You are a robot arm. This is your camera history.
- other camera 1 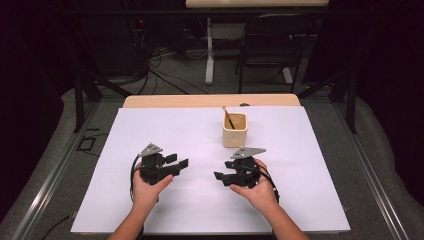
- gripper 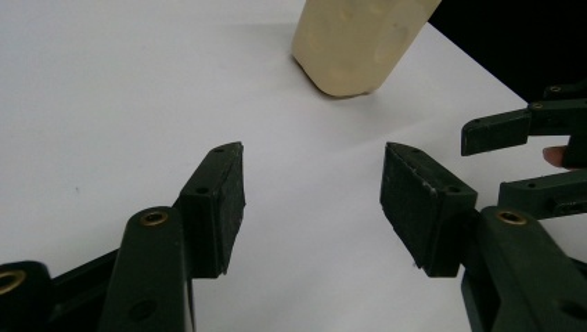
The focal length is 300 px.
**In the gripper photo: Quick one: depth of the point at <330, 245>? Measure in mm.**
190 millimetres

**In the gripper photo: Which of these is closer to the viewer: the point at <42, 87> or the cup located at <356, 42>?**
the point at <42, 87>

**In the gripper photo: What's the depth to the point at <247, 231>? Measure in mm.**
177 millimetres

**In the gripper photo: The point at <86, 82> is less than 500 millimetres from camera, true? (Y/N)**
Y

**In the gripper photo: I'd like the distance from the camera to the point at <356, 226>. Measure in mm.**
206 millimetres

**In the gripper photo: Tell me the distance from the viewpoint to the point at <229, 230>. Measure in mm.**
87 millimetres

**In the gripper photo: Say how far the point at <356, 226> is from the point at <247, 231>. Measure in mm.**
76 millimetres

